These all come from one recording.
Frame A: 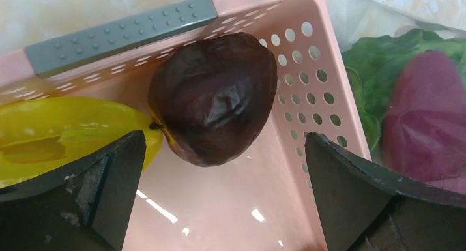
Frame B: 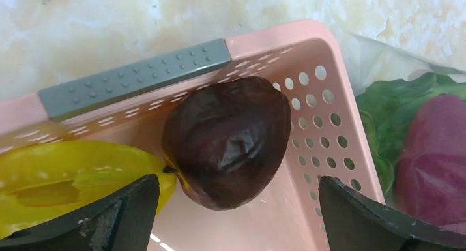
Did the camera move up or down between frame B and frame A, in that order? down
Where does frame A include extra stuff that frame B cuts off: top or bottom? bottom
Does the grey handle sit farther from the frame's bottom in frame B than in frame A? no
